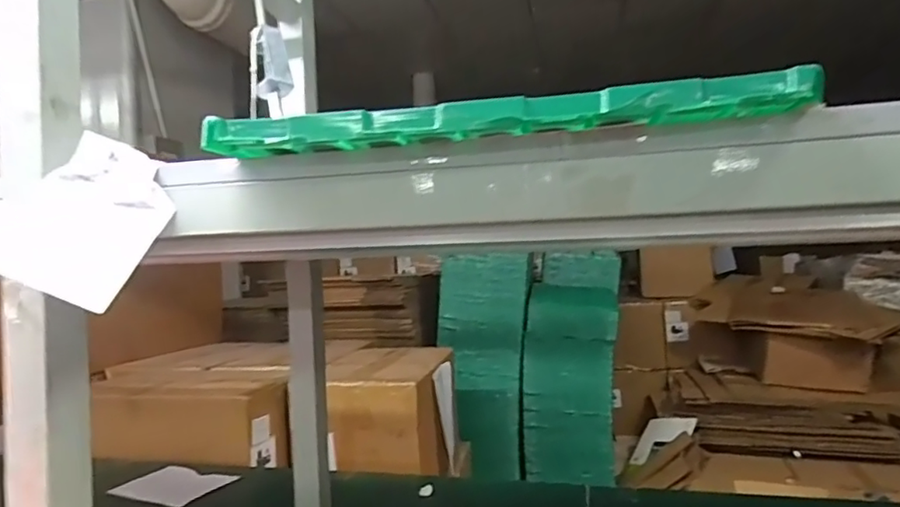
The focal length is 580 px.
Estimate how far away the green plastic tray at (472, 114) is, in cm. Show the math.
Edge pixels: (198, 141), (823, 87)
Actual size: about 42.0 cm
Size in pixels = sqrt((823 - 198)^2 + (141 - 87)^2) = 627 px
Distance = focal length * actual size / size in pixels = 580 * 42.0 / 627 = 38.9 cm
